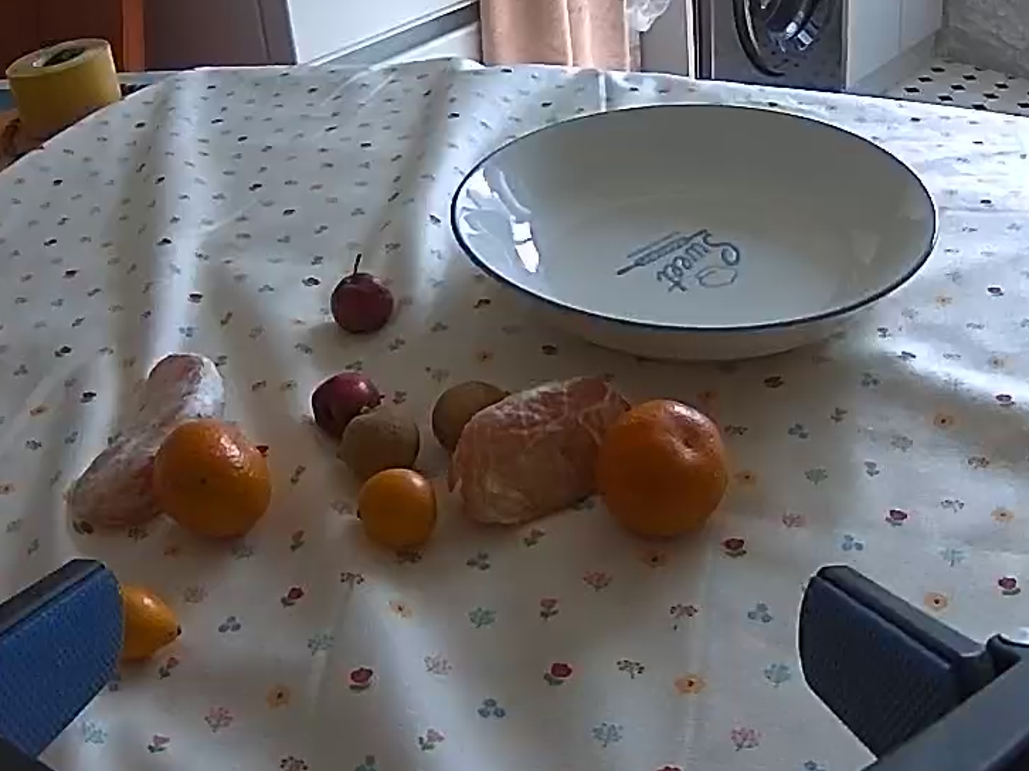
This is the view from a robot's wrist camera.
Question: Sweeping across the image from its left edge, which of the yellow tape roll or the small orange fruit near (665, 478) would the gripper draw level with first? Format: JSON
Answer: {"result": "the yellow tape roll"}

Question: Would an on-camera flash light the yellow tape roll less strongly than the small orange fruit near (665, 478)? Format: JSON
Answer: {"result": "yes"}

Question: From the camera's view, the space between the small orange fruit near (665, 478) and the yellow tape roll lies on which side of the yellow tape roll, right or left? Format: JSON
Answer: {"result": "right"}

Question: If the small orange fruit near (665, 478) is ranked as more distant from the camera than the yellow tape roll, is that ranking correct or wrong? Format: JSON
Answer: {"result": "wrong"}

